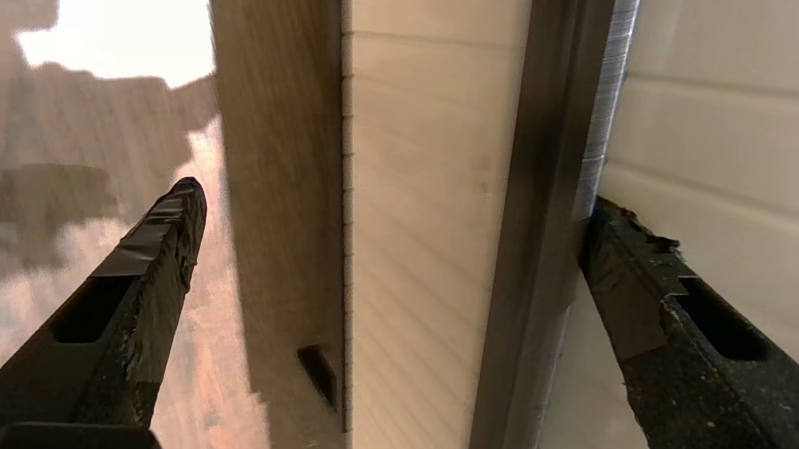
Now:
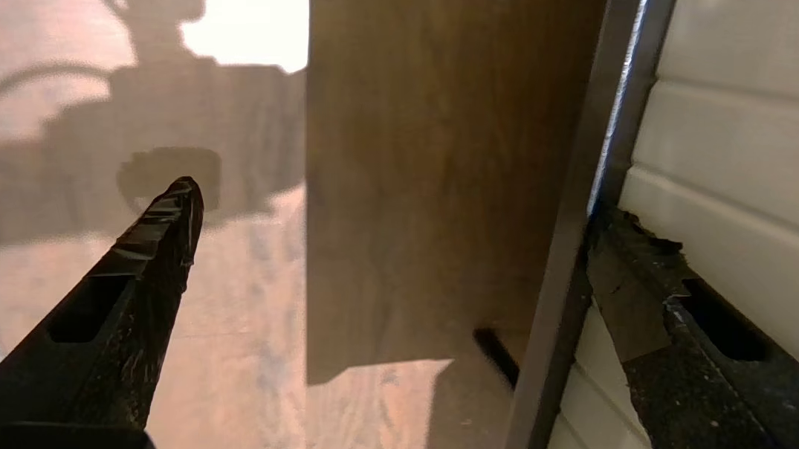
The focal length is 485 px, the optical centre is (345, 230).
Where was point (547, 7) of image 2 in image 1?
[240, 11]
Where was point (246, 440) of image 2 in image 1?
out of view
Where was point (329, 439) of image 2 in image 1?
out of view
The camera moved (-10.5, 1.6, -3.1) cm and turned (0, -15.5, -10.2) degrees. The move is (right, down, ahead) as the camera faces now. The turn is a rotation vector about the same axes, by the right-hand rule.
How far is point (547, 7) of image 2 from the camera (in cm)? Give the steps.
Match in image 1: (240, 11)
Lens distortion: small
With the camera's turn undone = (240, 11) rotated by (0, 15.5, 10.2) degrees = (412, 10)
Disparity in x = 412 - 547 = -135 px
Pixels from centre = 412 - 345 = 67 px
Depth = (focal length · move right - pixels from centre · move ahead) / disparity = (485 · (-10.5) - 67 · (-3.1)) / (-135) = (-5092.5 - (-207.7)) / (-135) = -4884.8 / (-135) = 36.2 cm
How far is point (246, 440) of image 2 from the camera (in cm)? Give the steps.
Match in image 1: out of view, so can't triangulate
Depth ≈ 50.7 cm
